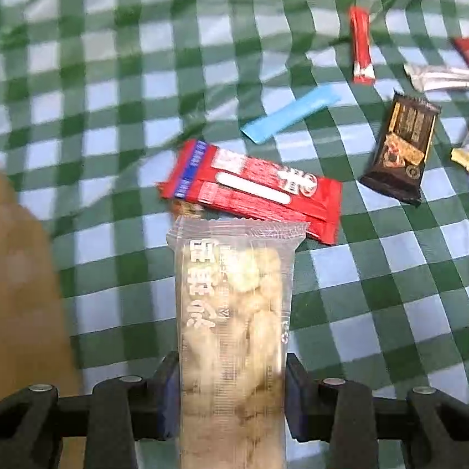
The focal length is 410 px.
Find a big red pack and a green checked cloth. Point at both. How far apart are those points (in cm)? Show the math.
Big red pack: at (225, 180), depth ≈ 31.1 cm
Green checked cloth: at (87, 33), depth ≈ 33.7 cm
Difference in the image plane ≈ 21.0 cm
Depth difference = 33.7 − 31.1 = 2.6 cm
Distance = √(difference in the image plane² + depth difference²) = √(21.0² + 2.6²) = 21.2 cm
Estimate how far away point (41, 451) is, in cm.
7.0
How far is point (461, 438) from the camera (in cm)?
7.6
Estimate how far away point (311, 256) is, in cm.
30.2
